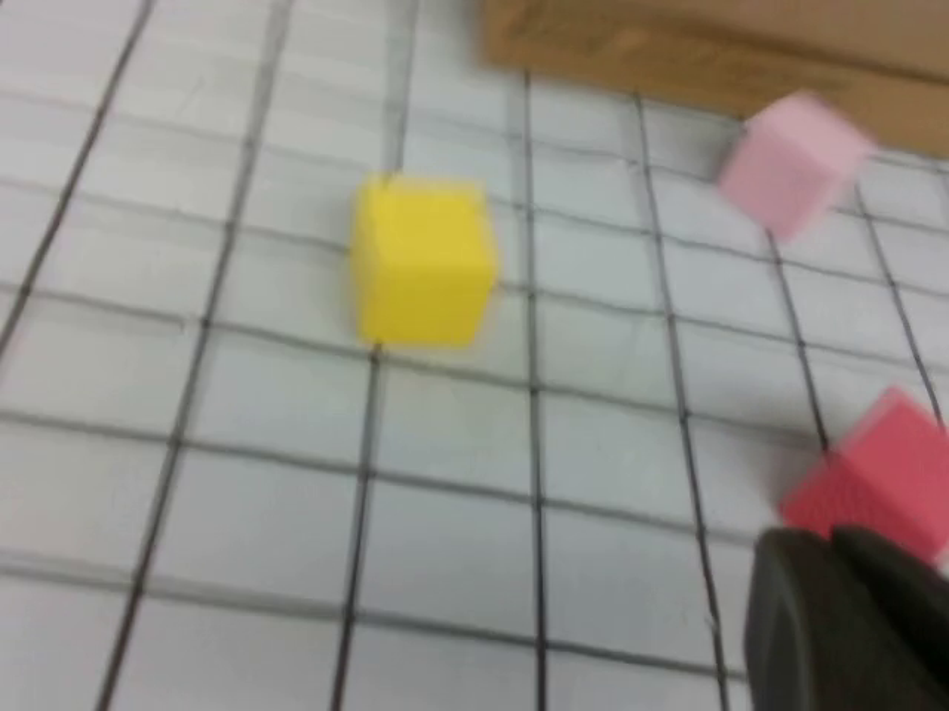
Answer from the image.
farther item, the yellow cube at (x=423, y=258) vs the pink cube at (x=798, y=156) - the pink cube
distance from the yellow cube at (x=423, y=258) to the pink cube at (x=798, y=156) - 0.17 m
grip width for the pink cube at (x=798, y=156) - 0.04 m
